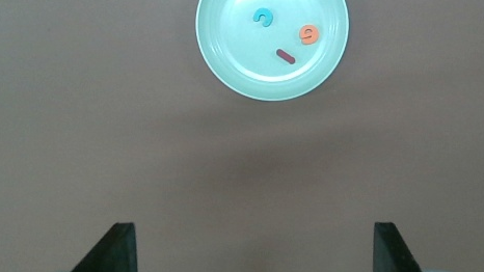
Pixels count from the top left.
Q1. Does the extended centerline of the gripper come within 4 centimetres of the green plate at (248, 59)?
(A) No
(B) Yes
A1. A

Q2. Along the tool's pointing axis, how far past the tip is the green plate at (248, 59)?
(A) 9 centimetres
(B) 39 centimetres
(C) 4 centimetres
(D) 18 centimetres
A2. B

